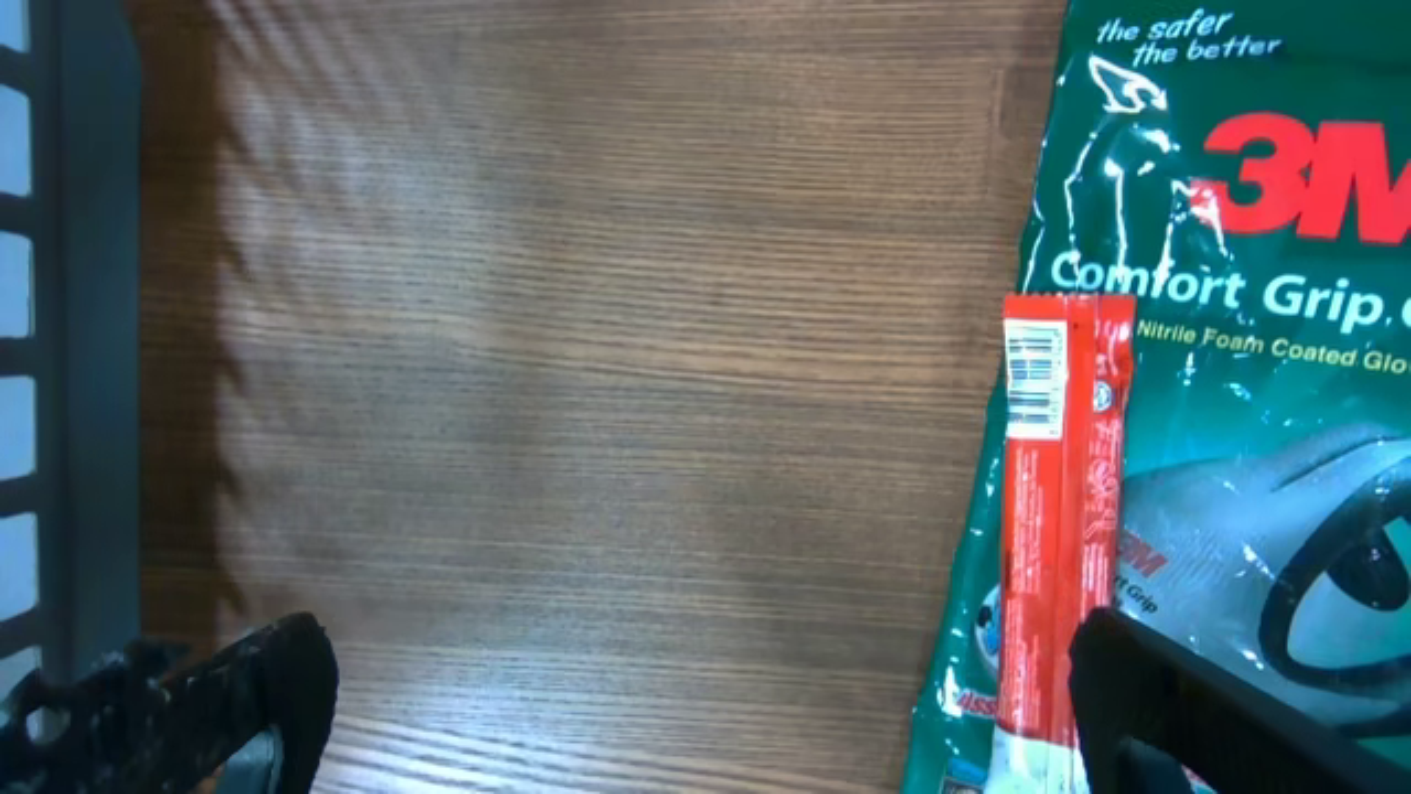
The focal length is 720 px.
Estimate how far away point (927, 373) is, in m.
0.213
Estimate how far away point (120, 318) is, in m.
0.225
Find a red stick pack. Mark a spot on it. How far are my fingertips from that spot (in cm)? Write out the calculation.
Where the fingertips would meet: pixel (700, 652), depth ≈ 9.5 cm
Red stick pack: pixel (1065, 329), depth ≈ 19.1 cm
Ahead = object depth - fingertip depth = 19.1 - 9.5 = 9.6 cm
Right of the fingertips ≈ 9.7 cm
Down from the fingertips ≈ -5.2 cm
Distance = √(ahead² + right² + down²) = √(9.6² + 9.7² + (-5.2)²) = 14.6 cm
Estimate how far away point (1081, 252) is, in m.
0.194
